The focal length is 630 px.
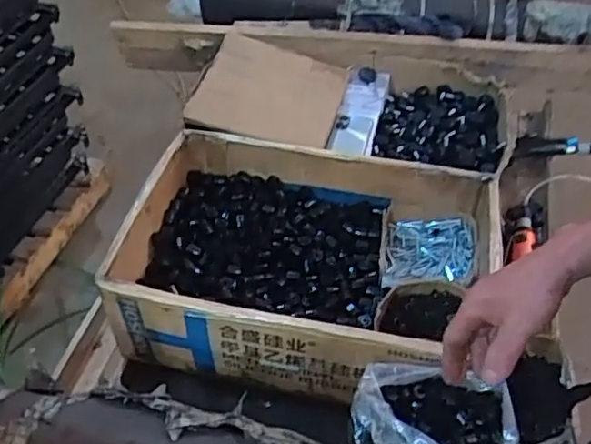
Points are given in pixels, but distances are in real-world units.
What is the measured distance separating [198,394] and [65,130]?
1399 millimetres

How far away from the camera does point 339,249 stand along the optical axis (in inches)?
39.97

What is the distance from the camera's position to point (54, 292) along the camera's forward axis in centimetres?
197.1

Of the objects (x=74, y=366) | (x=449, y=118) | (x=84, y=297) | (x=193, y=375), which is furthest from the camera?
(x=84, y=297)

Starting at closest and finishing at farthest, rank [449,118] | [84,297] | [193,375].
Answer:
1. [193,375]
2. [449,118]
3. [84,297]

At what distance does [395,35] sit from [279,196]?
0.407 m

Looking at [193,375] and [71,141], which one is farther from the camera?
[71,141]

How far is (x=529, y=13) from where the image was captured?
1.191 m

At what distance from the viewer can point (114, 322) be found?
0.899m

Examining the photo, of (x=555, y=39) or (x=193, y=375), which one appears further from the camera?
(x=555, y=39)

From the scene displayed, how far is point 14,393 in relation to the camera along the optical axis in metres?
0.718

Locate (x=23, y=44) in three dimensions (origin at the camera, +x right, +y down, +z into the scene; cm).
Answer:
(-89.5, -58.4, 205.6)

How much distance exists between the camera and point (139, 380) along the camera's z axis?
3.112 ft

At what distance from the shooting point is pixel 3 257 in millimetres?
1846

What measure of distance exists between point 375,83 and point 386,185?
0.926 ft

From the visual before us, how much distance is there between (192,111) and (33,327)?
42.29 inches

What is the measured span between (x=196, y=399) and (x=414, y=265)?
398mm

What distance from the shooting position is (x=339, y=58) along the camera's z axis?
1.256 metres

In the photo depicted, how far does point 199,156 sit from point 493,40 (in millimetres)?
605

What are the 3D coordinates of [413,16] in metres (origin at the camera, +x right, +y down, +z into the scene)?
(0.227, -0.395, 1.205)

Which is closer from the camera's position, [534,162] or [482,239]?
[482,239]

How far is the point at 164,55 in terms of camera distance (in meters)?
1.370

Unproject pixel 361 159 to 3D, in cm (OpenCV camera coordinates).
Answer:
(10.3, -9.8, 98.0)
